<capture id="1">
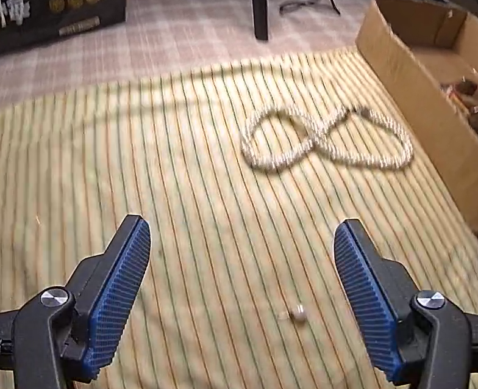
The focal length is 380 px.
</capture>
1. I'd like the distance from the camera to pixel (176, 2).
It's 40.5 cm away.
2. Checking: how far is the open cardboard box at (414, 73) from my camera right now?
It's about 28.4 cm away.
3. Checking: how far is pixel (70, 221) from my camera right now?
The depth is 23.2 cm.
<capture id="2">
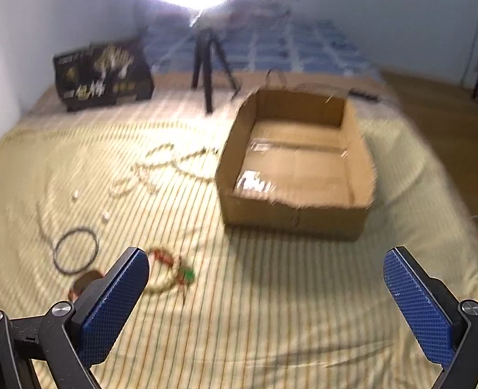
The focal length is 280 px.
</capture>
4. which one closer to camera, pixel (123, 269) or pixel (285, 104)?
It's pixel (123, 269).
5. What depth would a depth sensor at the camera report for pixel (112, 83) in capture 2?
The depth is 54.4 cm.
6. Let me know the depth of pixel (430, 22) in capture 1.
Maybe 37.9 cm.
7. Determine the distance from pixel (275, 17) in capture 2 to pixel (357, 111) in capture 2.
The distance is about 82.7 cm.
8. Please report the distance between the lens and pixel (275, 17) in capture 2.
Looks like 105.9 cm.
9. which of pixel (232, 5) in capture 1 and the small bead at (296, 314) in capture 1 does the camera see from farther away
I think pixel (232, 5) in capture 1.
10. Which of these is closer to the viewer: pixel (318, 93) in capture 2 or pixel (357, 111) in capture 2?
The nearer one is pixel (318, 93) in capture 2.
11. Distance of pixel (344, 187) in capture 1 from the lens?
It's 27.5 cm away.
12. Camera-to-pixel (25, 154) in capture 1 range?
Depth: 25.2 cm.
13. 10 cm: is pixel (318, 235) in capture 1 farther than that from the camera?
yep
